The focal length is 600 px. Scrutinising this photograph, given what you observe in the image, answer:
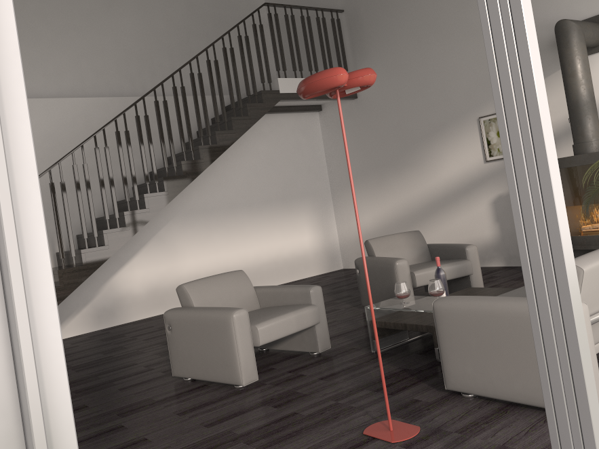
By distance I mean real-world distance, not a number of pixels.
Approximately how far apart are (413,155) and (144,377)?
17.1ft

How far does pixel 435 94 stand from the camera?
26.7 feet

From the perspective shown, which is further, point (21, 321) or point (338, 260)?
point (338, 260)

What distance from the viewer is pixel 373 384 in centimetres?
380

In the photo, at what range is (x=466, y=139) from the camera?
788cm

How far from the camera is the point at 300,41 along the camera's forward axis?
10.2 meters

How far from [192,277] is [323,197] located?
2747 mm

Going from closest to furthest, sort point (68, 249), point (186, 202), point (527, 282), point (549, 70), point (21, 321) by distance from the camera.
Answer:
1. point (21, 321)
2. point (527, 282)
3. point (549, 70)
4. point (68, 249)
5. point (186, 202)

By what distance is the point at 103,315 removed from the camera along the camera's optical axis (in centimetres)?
773

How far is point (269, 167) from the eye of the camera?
31.0ft

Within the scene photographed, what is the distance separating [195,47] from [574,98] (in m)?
6.20

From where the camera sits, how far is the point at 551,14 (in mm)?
6717

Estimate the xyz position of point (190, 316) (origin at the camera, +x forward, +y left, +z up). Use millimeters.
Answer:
(4377, 785, -663)

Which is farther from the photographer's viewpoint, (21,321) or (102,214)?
(102,214)

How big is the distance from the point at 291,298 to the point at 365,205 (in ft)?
16.3

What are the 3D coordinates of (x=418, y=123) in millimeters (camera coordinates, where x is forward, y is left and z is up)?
(8460, -1677, 1425)

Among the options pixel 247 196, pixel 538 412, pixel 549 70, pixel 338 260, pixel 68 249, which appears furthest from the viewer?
pixel 338 260

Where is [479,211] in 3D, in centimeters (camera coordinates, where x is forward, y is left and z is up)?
(789, -235, 18)

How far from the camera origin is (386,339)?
4.63 meters

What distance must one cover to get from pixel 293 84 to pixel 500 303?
20.1ft

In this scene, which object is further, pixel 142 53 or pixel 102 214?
pixel 142 53

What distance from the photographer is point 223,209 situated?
8887mm

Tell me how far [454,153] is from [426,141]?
0.51m
